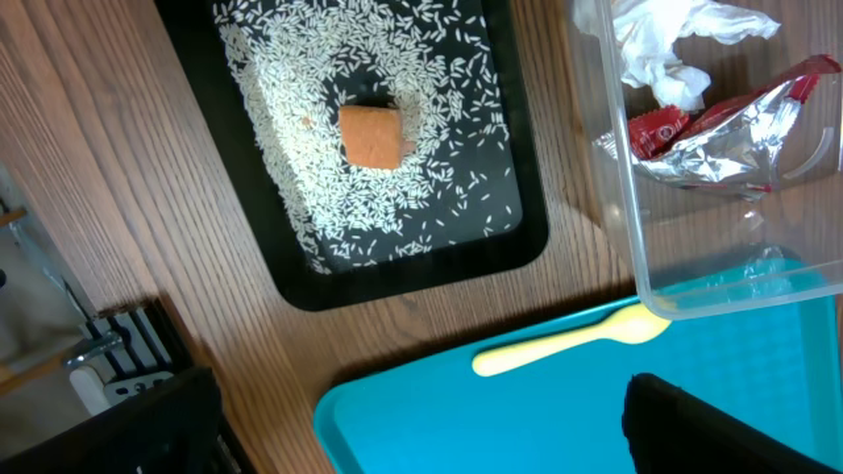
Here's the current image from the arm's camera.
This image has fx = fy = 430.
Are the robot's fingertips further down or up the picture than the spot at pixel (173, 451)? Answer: Up.
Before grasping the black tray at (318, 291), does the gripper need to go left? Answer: Yes.
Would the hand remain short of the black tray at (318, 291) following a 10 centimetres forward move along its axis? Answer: Yes.
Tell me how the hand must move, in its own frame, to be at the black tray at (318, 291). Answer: 7.7 centimetres to the left, 10.2 centimetres down, 19.6 centimetres forward.
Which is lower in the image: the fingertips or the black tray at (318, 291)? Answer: The fingertips.
